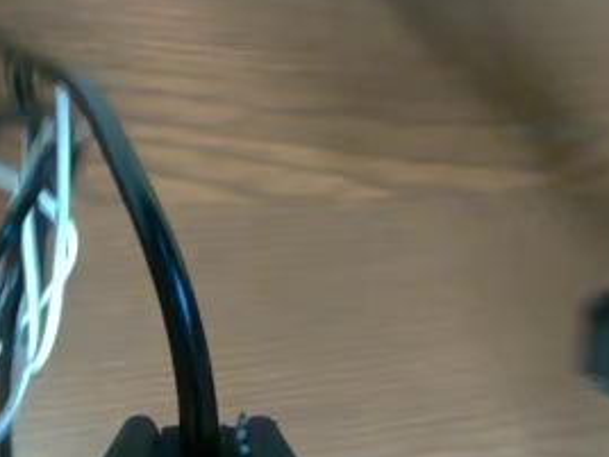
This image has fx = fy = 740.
Distance of the spot at (407, 201) from the lens? Roughly is fine.
Answer:
about 47cm
The spot at (310, 53) — depth? Roughly is fine.
Answer:
about 45cm
Which object lies further away from the lens, the spot at (28, 71) or the spot at (332, 35)?
Answer:
the spot at (332, 35)
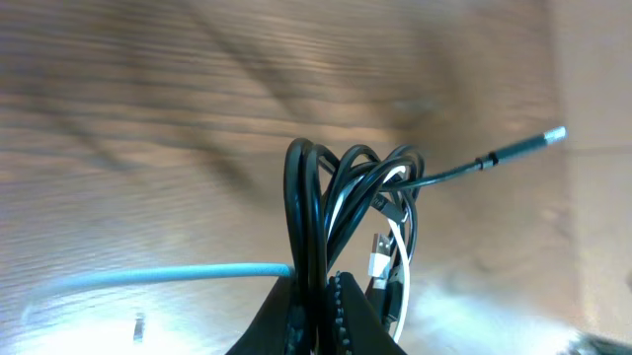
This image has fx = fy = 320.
Distance of the spot at (525, 291) from the lens? Roughly is fine.
Answer:
about 56cm
The spot at (581, 335) — depth? Roughly is fine.
Answer:
about 71cm
Which object lies further away from the lens, the spot at (464, 92) or the spot at (46, 290)?
Answer:
the spot at (464, 92)
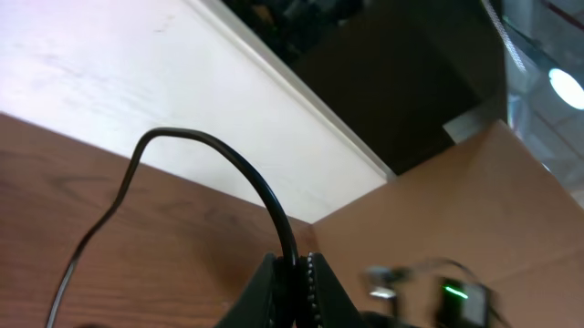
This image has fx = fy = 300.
Distance of the spot at (542, 116) from the lens? Roughly is fine.
Answer:
about 257cm
The spot at (411, 34) — depth? Roughly is fine.
Answer:
about 102cm
Which object lies further away from the lens, the spot at (186, 174) or the spot at (224, 98)?
Answer:
the spot at (186, 174)
